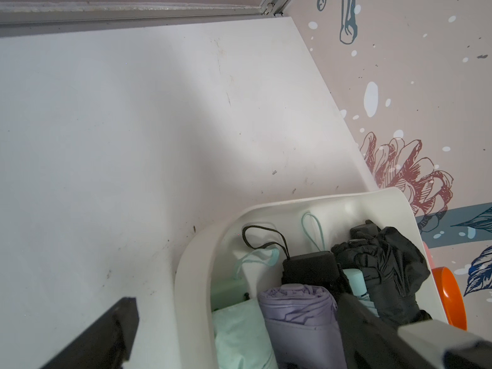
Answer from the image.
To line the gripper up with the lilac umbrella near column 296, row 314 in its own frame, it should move 2.0 inches to the right and 3.5 inches down.
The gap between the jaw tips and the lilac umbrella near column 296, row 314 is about 4.5 inches.
